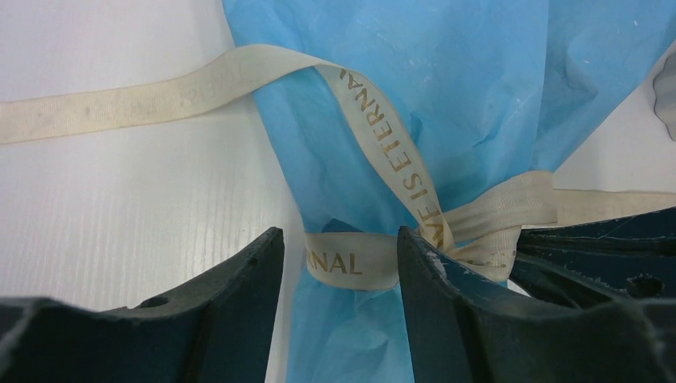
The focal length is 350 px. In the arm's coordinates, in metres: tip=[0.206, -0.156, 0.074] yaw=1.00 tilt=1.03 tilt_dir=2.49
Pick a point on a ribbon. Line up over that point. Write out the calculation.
Ribbon: pixel (360, 263)
Spot straight below the gripper: (337, 236)
Error right in the picture ≈ 0.010 m
Error up in the picture ≈ -0.012 m
Picture right, in the arm's axes = (cos(yaw), sin(yaw)) = (cos(1.00), sin(1.00)) = (0.540, 0.841)
Picture up, in the arm's axes = (-sin(yaw), cos(yaw)) = (-0.841, 0.540)
Move = error right × picture right + error up × picture up = 0.010 × (0.540, 0.841) + (-0.012) × (-0.841, 0.540) = (0.015, 0.002) m
New position = tip + move = (0.206, -0.156) + (0.015, 0.002) = (0.221, -0.154) m
Distance to move = √(0.015² + 0.002²) = 0.015 m
Lined up to begin with (within 0.02 m)? 0.015 < 0.02, so yes
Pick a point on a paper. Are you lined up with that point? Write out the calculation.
Paper: pixel (446, 88)
Spot straight below the gripper: (337, 236)
Error right in the picture ≈ 0.054 m
Error up in the picture ≈ 0.071 m
Picture right, in the arm's axes = (cos(yaw), sin(yaw)) = (cos(1.00), sin(1.00)) = (0.540, 0.841)
Picture up, in the arm's axes = (-sin(yaw), cos(yaw)) = (-0.841, 0.540)
Move = error right × picture right + error up × picture up = 0.054 × (0.540, 0.841) + 0.071 × (-0.841, 0.540) = (-0.031, 0.084) m
New position = tip + move = (0.206, -0.156) + (-0.031, 0.084) = (0.175, -0.072) m
Distance to move = √((-0.031)² + 0.084²) = 0.090 m
Lined up (within 0.02 m)? 0.090 ≥ 0.02, so no
